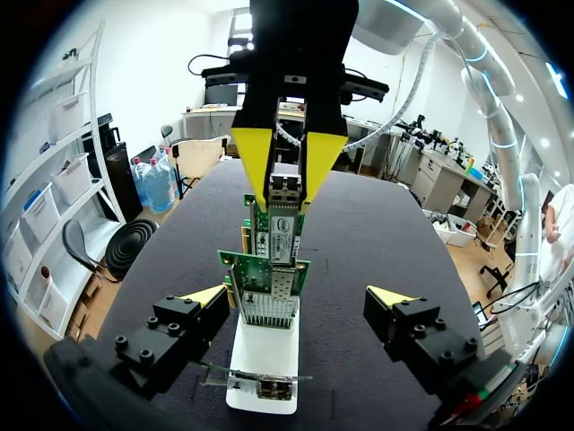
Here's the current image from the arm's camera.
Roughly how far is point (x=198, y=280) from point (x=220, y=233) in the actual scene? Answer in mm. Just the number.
111

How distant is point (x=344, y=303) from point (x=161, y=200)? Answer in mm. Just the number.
1774

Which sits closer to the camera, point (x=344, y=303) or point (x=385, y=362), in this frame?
point (x=385, y=362)

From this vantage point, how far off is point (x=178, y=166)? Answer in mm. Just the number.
1168

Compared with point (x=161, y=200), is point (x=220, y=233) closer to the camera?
yes

